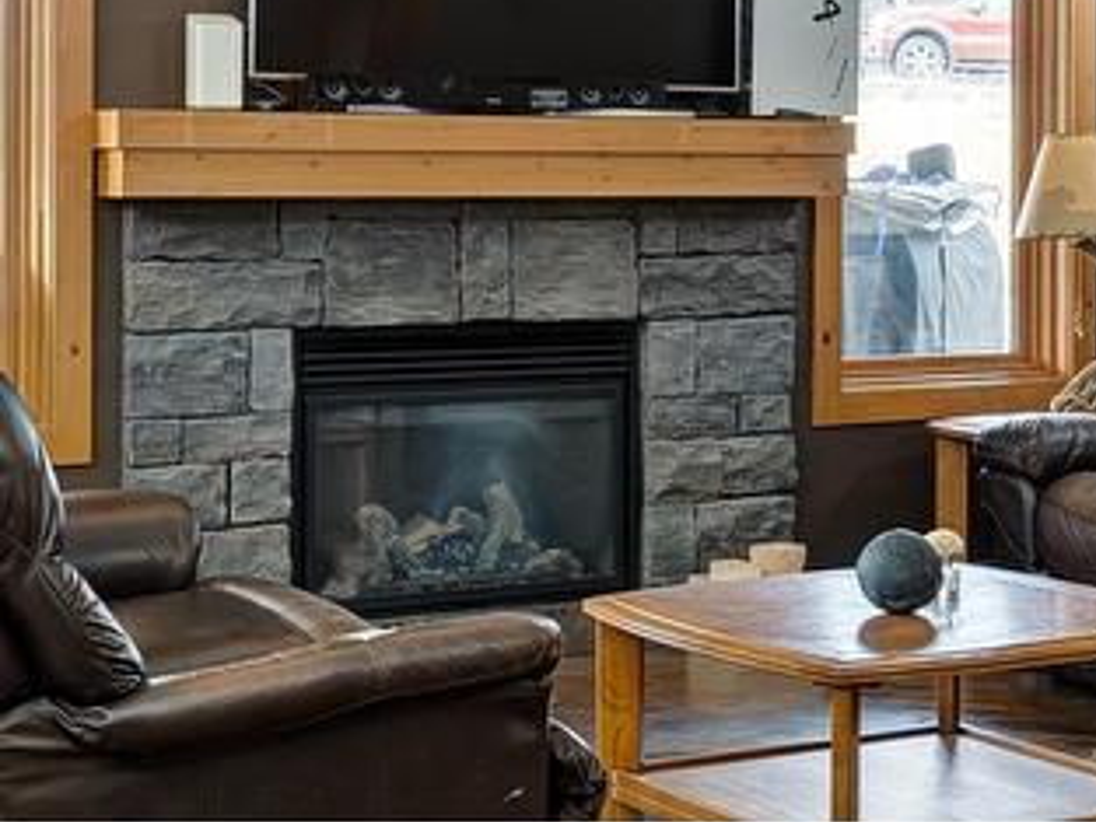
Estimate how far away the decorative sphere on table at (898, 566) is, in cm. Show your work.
Edge pixels: (854, 565), (944, 565)
Real span ≈ 15.1 cm
Span in the image = 944 − 854 = 90 px
Focal length ≈ 2610 px
Distance from the camera = focal length × real span ÷ span in the image = 2610 × 15.1 ÷ 90 = 437.9 cm
